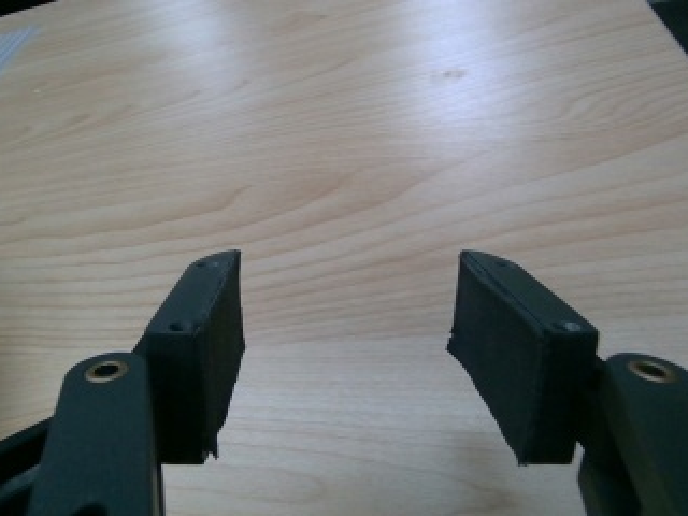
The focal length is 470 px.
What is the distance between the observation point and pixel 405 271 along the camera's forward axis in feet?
0.56

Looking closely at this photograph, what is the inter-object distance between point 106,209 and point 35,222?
46 mm

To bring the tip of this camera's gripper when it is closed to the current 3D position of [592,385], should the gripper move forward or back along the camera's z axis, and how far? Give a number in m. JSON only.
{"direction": "back", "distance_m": 0.039}

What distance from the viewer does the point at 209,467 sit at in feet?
0.47

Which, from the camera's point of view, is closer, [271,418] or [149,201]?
[271,418]

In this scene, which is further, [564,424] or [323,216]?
[323,216]

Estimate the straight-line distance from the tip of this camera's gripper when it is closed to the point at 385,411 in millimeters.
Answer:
51

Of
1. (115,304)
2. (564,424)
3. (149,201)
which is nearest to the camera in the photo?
(564,424)

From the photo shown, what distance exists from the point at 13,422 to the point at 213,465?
9.0 cm

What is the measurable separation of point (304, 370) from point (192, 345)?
89 millimetres

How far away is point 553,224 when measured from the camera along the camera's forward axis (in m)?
0.17

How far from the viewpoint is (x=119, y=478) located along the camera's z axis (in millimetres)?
50

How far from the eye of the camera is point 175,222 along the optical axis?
0.22m

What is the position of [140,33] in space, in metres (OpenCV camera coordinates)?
(-0.165, -0.183, 0.366)

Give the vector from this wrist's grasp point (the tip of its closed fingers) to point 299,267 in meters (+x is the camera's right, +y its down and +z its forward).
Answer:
(-0.018, -0.005, 0.071)

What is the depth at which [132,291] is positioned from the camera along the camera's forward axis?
0.20 metres

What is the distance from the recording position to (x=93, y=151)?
27.3cm

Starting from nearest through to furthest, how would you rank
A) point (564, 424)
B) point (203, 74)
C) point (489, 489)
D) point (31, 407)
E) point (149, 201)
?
point (564, 424)
point (489, 489)
point (31, 407)
point (149, 201)
point (203, 74)

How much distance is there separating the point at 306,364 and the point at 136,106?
0.23 m

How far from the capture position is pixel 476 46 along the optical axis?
0.24 meters

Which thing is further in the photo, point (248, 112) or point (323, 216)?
point (248, 112)

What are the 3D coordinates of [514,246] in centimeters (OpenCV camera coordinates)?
(6.0, -0.4, 16.8)

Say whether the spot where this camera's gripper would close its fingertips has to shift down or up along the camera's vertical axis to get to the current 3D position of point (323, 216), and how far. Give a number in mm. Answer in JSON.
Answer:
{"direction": "up", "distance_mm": 26}

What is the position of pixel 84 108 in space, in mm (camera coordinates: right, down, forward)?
(-180, -104, 311)

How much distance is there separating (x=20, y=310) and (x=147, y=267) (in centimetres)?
6.5

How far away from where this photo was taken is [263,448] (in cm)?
14.5
